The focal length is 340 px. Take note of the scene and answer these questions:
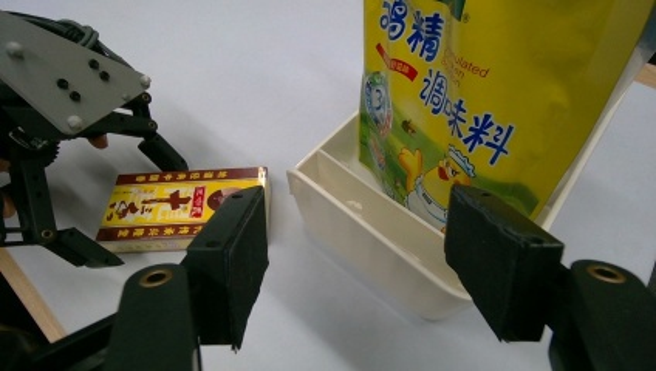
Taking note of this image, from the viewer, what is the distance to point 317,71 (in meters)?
0.367

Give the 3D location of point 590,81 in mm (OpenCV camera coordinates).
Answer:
(76, -30, 97)

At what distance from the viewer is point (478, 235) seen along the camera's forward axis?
0.083 m

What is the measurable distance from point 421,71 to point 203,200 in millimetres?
178

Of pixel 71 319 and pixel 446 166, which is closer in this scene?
pixel 446 166

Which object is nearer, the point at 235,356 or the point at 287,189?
the point at 235,356

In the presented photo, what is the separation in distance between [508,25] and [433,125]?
2.38 inches

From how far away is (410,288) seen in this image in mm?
181

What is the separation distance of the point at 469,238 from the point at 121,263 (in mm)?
232

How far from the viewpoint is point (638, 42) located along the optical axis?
84 millimetres

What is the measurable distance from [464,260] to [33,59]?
211 millimetres

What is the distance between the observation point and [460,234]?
9.2cm

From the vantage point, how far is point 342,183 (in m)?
0.238

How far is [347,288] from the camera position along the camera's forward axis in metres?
0.238

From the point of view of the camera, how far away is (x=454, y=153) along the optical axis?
15.6 centimetres

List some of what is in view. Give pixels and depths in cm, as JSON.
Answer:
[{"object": "yellow seasoning pouch", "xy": [494, 99], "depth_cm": 12.8}]

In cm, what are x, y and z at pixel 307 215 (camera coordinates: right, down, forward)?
(-1.4, 2.1, 23.2)

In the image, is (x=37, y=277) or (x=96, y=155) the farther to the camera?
(x=96, y=155)
